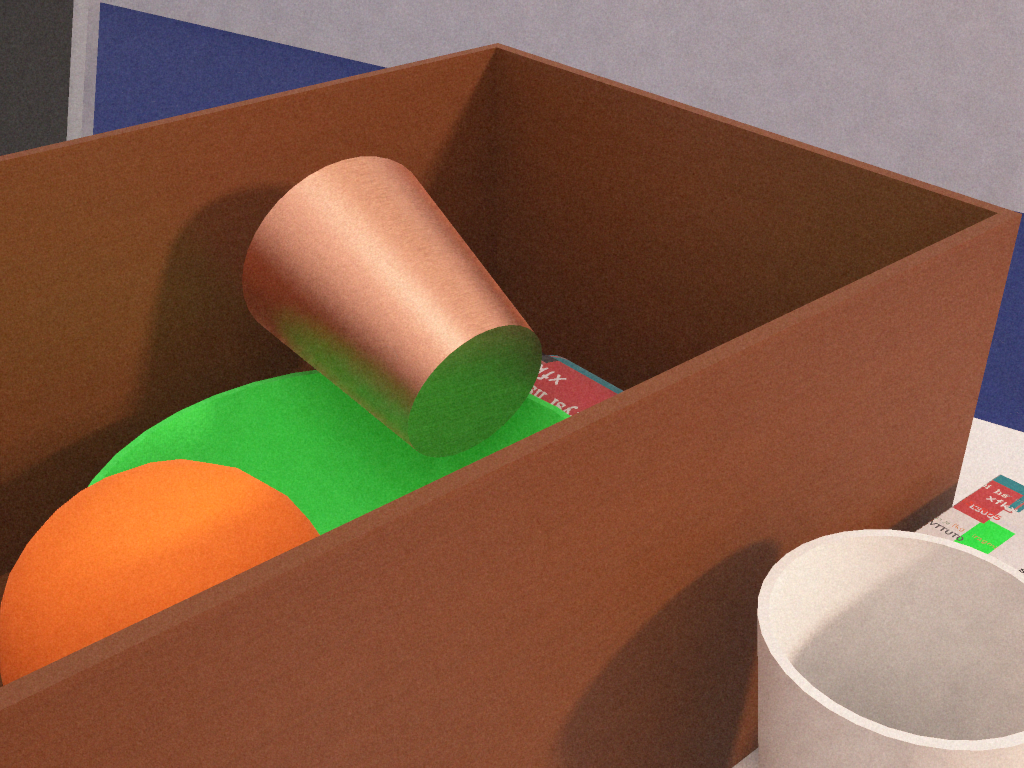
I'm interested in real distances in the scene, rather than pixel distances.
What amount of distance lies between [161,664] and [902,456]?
26.4 centimetres

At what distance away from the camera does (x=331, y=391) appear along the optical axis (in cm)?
49.5

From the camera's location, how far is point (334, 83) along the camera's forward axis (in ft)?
1.64

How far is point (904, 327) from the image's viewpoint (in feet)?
1.19

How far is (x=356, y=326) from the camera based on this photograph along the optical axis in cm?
42.8

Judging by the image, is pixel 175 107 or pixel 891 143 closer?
pixel 891 143

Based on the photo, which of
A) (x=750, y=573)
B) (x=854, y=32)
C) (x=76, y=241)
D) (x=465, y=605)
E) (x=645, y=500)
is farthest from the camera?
(x=854, y=32)

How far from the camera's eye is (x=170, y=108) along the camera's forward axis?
308.5 centimetres

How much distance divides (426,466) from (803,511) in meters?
0.18

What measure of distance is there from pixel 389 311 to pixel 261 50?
3337mm

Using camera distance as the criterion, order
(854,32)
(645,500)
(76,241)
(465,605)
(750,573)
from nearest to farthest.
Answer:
(465,605) < (645,500) < (750,573) < (76,241) < (854,32)

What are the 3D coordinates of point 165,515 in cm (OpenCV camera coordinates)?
(-8.0, 3.0, 27.8)

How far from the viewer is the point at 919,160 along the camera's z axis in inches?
102.80

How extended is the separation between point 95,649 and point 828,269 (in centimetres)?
31.3

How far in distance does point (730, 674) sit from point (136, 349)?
10.50 inches

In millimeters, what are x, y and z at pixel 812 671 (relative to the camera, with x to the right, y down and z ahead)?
(89, 85, 357)

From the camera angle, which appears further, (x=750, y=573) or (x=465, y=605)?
(x=750, y=573)

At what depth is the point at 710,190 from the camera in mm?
477

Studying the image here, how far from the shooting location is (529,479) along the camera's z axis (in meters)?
0.27

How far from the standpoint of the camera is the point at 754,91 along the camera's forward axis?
2771 mm

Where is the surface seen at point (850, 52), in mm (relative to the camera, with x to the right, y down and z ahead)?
(730, -715, 2601)

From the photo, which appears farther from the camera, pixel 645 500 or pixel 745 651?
pixel 745 651

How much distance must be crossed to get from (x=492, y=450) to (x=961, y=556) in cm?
20.2
